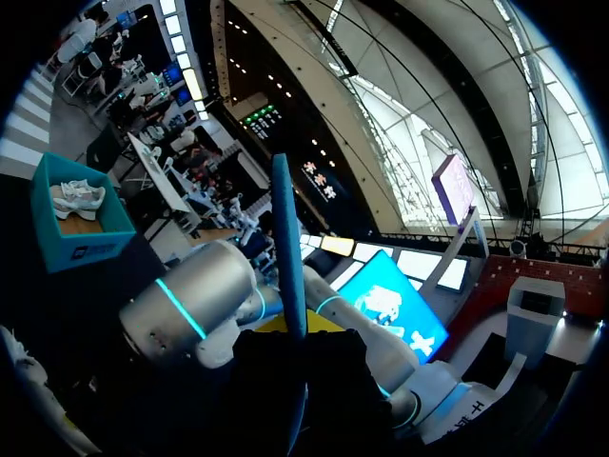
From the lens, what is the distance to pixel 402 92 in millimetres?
3377

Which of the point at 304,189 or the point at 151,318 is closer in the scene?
the point at 151,318

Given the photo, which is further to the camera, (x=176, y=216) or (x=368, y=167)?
(x=368, y=167)

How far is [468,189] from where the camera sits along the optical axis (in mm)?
1713

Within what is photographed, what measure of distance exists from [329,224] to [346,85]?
14.854 feet

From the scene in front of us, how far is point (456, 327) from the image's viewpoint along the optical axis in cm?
164.5

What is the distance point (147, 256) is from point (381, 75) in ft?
17.64

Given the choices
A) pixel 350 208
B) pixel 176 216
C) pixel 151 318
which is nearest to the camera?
pixel 151 318

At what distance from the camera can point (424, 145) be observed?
386.7cm

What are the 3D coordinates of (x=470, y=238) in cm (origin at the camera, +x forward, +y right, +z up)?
(309.8, 347.2, -10.8)

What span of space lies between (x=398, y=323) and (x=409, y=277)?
6.970ft

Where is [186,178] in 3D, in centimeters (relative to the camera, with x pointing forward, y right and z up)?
(308.2, -208.9, 98.0)

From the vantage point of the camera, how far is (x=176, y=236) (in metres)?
2.16

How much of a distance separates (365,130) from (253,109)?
4.06m

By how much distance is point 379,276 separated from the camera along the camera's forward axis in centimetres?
136.3

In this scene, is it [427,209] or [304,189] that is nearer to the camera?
[427,209]

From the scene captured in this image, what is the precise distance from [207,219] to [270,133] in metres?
4.29

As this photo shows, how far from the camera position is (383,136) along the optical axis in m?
4.72

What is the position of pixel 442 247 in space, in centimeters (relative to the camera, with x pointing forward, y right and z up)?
(387.6, 324.3, -32.1)

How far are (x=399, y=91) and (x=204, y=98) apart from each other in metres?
7.06

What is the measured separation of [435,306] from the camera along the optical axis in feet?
7.20

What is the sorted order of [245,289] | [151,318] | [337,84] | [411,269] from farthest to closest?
1. [337,84]
2. [411,269]
3. [245,289]
4. [151,318]

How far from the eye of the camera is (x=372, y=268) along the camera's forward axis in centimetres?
137.2
